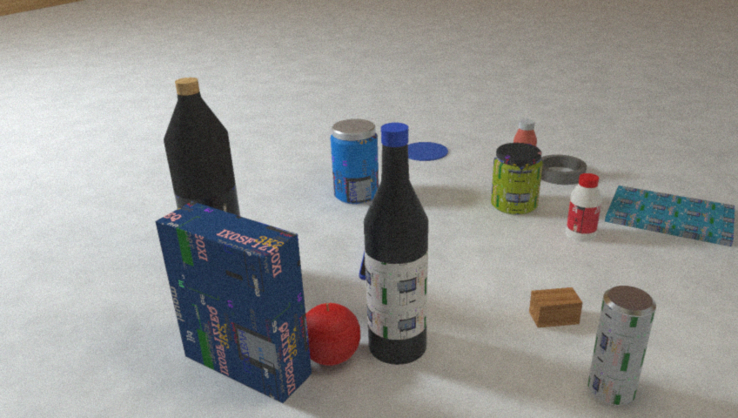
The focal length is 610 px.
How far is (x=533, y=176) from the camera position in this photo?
106.4cm

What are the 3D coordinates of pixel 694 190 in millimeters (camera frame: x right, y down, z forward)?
(622, -36, 1164)

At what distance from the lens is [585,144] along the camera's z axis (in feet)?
4.54

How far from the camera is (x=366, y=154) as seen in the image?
3.648 feet

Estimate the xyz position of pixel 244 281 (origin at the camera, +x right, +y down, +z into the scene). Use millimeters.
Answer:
(-133, 78, 653)

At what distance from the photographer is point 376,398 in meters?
0.72

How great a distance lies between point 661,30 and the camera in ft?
7.79

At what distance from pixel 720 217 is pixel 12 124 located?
5.529ft

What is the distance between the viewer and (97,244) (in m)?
1.06

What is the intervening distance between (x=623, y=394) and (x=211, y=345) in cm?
48.2

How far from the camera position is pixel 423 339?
0.77 metres

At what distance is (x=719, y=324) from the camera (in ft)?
2.67

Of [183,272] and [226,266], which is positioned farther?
[183,272]

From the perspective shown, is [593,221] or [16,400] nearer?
[16,400]

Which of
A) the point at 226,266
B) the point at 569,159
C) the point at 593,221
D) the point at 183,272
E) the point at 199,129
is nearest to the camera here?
the point at 226,266

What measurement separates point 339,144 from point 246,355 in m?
0.49

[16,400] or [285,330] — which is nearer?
[285,330]

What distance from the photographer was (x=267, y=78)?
1.95 meters

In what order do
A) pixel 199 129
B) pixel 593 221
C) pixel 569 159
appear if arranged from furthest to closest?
pixel 569 159, pixel 593 221, pixel 199 129

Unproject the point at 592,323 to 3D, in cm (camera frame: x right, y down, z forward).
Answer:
(30.2, 15.5, 82.5)

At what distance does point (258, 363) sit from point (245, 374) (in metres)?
0.04

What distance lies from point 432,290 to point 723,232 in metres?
0.51

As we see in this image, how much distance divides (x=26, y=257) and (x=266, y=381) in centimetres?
56.6
